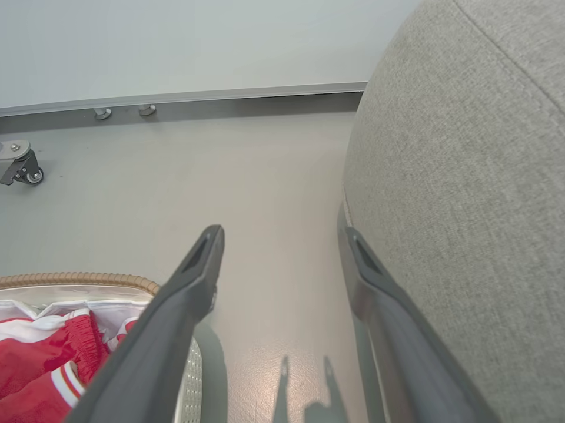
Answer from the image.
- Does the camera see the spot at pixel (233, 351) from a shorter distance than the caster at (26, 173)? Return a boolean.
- True
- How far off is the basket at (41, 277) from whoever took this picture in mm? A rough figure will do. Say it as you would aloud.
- Two hundred seventy-two millimetres.
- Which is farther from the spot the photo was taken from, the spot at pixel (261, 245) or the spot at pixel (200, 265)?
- The spot at pixel (261, 245).
